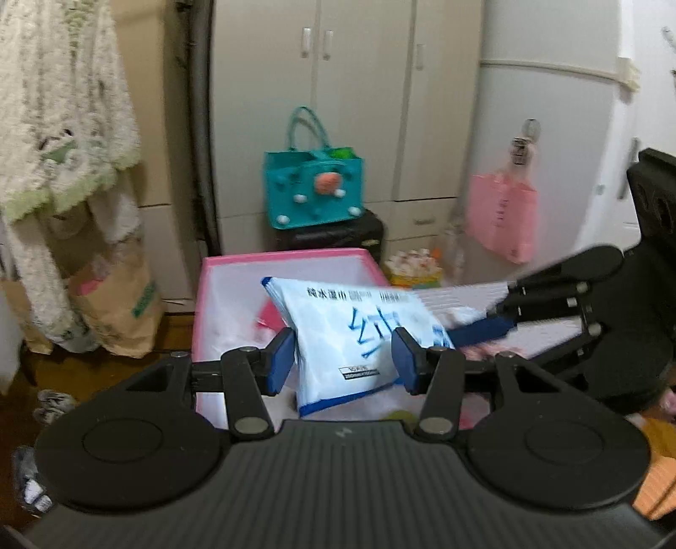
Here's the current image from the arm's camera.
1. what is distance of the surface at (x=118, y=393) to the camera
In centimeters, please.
6.1 centimeters
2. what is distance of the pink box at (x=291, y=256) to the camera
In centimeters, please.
39.4 centimeters
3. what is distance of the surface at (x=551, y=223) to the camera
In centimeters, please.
88.5 centimeters
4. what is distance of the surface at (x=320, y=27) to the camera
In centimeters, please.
80.9 centimeters
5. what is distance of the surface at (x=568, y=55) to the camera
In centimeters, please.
65.0 centimeters
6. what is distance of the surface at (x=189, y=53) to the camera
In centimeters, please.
91.2 centimeters
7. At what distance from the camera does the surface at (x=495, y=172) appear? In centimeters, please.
109.7 centimeters
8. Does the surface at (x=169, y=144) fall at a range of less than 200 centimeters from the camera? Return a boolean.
True
